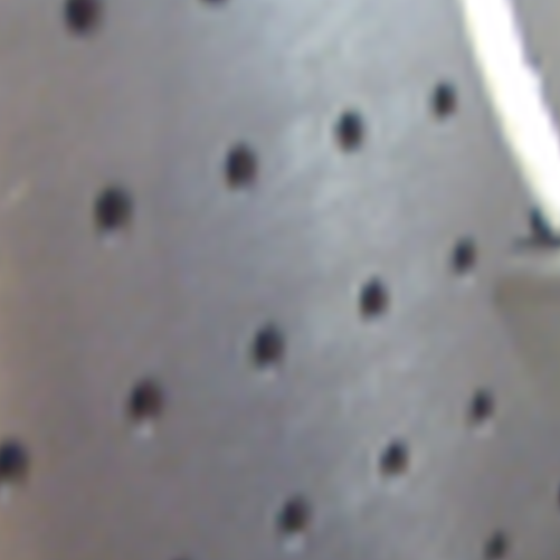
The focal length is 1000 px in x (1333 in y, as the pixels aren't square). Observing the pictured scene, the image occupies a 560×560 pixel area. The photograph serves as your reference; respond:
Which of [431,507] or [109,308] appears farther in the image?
[431,507]

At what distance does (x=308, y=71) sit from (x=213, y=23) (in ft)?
0.067

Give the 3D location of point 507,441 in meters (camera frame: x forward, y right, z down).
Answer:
(0.213, 0.049, 0.026)

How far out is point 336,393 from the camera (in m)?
0.186

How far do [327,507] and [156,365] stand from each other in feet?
0.137

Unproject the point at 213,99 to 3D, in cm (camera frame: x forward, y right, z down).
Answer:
(16.9, -1.1, -2.3)

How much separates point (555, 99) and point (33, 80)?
0.121 meters

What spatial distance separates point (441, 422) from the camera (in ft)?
0.660

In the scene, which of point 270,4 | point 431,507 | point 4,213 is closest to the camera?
point 4,213

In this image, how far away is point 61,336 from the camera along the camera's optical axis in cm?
15.5

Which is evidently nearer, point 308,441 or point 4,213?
point 4,213

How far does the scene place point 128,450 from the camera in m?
0.162

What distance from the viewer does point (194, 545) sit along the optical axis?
6.68 inches

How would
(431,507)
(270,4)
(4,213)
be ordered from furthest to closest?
(431,507), (270,4), (4,213)

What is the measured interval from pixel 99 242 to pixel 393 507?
74mm

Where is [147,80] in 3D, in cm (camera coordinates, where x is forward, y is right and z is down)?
(16.2, -2.2, -2.5)

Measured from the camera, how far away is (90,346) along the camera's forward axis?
158 millimetres

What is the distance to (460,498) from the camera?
0.205 metres

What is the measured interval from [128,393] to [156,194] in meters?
0.025

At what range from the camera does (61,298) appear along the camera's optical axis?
0.155 meters

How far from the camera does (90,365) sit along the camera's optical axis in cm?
15.8

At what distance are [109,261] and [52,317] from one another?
12 millimetres
